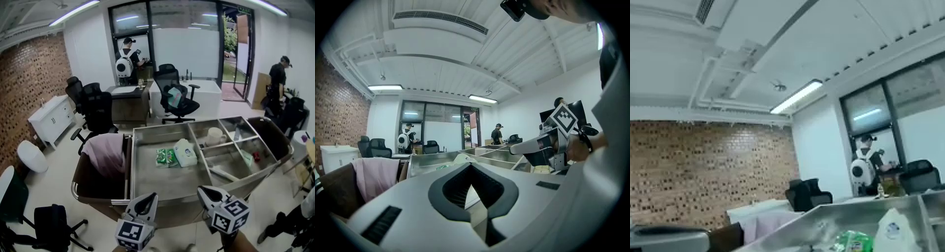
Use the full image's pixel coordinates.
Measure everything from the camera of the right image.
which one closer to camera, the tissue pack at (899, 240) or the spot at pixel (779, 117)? The tissue pack at (899, 240)
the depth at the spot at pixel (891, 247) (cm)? 20.5 cm
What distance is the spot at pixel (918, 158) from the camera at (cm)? 222.7 cm
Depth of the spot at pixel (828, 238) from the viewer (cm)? 46.5 cm
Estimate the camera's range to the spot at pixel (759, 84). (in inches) 126.3 in
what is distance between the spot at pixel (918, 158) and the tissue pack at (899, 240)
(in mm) 2801 mm
